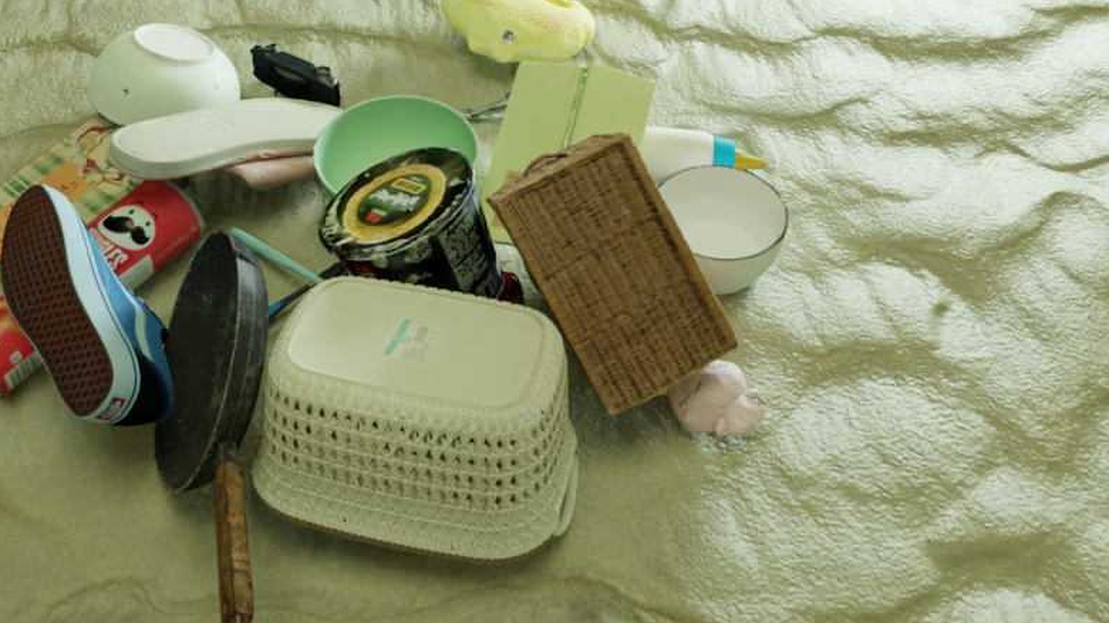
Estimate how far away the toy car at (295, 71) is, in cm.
133.5
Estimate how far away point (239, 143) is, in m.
1.194
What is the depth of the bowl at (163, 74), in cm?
129.0
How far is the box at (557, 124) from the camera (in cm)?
118.6
